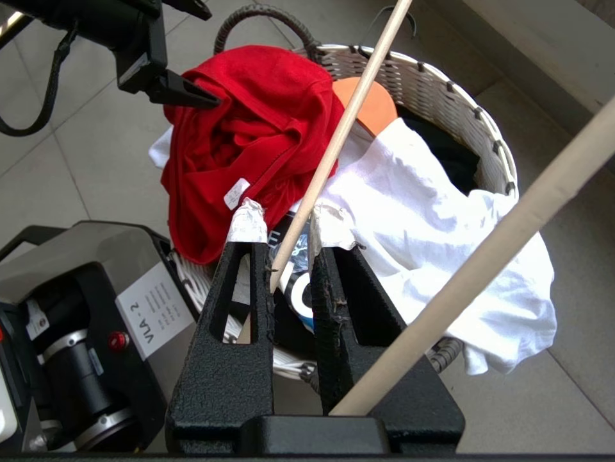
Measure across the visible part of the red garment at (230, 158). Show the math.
True size ≈ 23.4 cm
Edges: (184, 255), (283, 49)
Apparent size = sqrt((283 - 184)^2 + (255 - 49)^2) = 229 px
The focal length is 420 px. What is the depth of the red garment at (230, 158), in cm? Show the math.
Distance = focal length * true size / apparent size = 420 * 23.4 / 229 = 42.9 cm
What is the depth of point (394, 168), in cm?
39.9
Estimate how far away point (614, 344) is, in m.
0.577
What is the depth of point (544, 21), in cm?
54.2
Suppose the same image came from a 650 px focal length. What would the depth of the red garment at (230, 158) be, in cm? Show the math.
Distance = focal length * true size / apparent size = 650 * 23.4 / 229 = 66.4 cm
